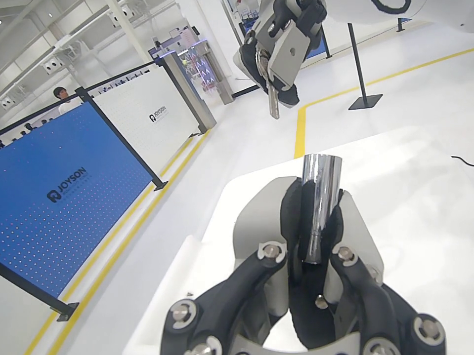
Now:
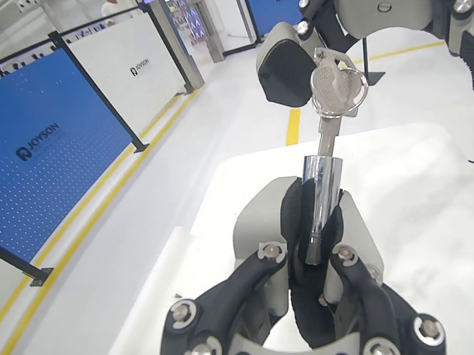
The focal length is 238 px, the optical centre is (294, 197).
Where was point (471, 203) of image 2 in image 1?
[449, 187]
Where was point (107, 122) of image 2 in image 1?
[129, 164]
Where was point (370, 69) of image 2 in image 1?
[368, 93]
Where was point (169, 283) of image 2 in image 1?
[182, 283]
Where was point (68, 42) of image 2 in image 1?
[92, 96]
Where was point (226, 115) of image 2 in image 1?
[236, 148]
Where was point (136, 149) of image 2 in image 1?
[155, 187]
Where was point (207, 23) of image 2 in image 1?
[216, 71]
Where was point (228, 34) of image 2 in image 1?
[236, 78]
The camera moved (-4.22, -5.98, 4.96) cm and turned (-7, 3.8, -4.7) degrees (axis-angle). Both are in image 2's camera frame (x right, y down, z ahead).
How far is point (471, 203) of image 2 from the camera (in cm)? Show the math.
Match in image 1: (449, 187)
Lens distortion: too large to triangulate
Estimated depth ≈ 39.8 cm
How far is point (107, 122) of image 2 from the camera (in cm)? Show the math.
Match in image 1: (129, 164)
Lens distortion: too large to triangulate
Estimated depth ≈ 216.6 cm
